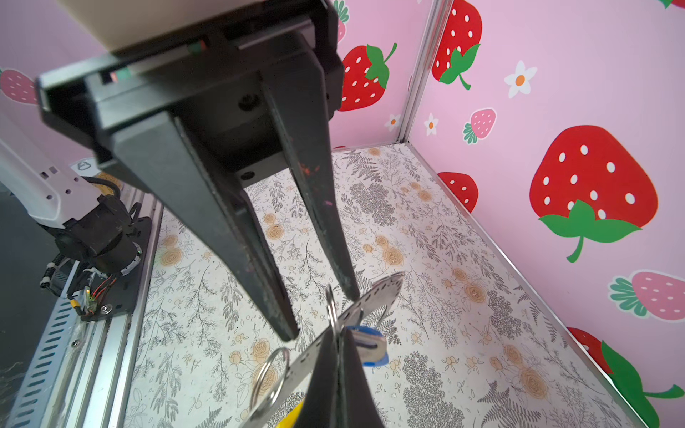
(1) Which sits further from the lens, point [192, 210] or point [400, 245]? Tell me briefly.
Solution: Point [400, 245] sits farther back.
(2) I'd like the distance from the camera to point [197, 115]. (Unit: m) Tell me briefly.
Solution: It's roughly 0.081 meters from the lens.
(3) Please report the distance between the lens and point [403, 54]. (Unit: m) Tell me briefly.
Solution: Somewhere near 0.684 meters.
